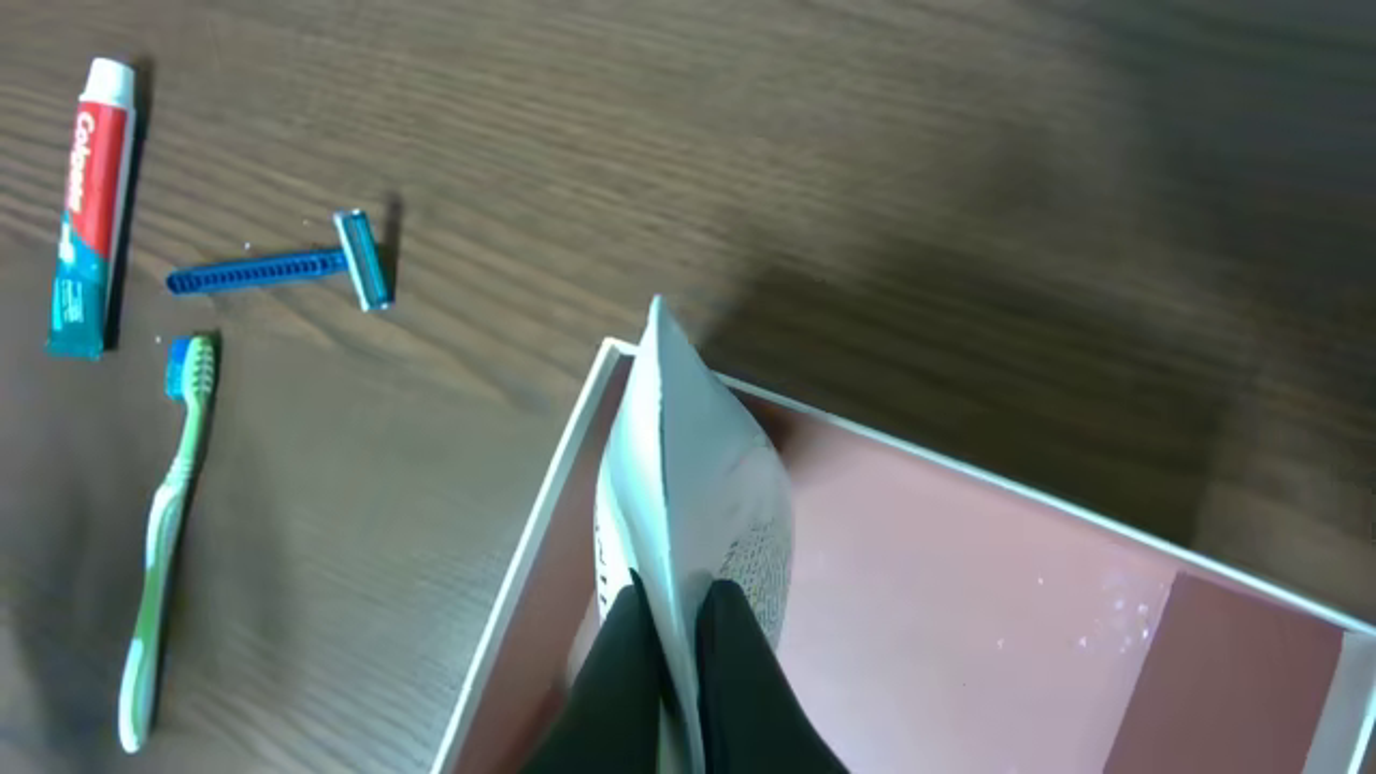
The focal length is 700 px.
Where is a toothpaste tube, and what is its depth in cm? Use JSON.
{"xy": [102, 140], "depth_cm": 33.0}
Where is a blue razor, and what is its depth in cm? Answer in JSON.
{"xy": [293, 267], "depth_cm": 31.6}
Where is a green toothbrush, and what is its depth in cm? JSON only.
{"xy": [194, 351], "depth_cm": 31.7}
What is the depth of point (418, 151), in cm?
31.5
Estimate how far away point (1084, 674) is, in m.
0.237
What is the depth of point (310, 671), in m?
0.298
